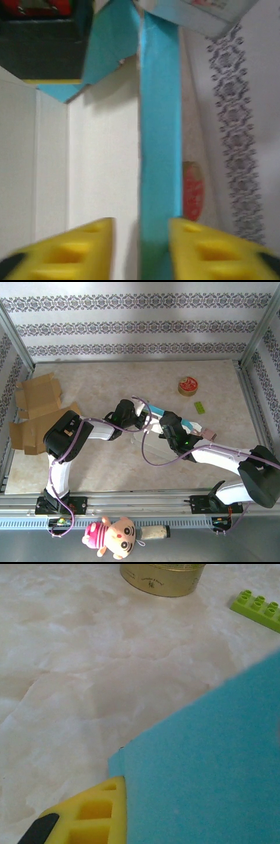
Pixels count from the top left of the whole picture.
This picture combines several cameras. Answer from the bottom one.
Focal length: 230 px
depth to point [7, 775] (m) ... 0.125
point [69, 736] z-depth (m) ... 0.145
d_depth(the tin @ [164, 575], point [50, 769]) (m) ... 0.106
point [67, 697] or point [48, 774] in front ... point [48, 774]
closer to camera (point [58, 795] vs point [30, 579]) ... point [58, 795]
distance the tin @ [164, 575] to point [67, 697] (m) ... 0.168
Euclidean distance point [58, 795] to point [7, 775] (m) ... 0.031
